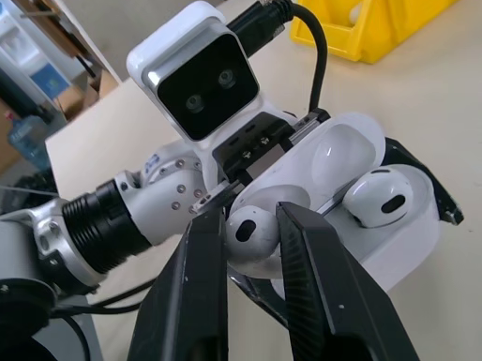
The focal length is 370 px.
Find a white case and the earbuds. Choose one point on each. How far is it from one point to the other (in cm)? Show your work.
White case: pixel (399, 234), depth ≈ 11.2 cm
Earbuds: pixel (378, 198), depth ≈ 11.0 cm
Offset in the image plane ≈ 1.3 cm
Depth offset = 11.2 - 11.0 = 0.2 cm
Total distance = √(offset in the image plane² + depth offset²) = √(1.3² + 0.2²) = 1.3 cm
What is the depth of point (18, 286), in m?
0.208
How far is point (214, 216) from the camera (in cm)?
8.9
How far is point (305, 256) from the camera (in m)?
0.072
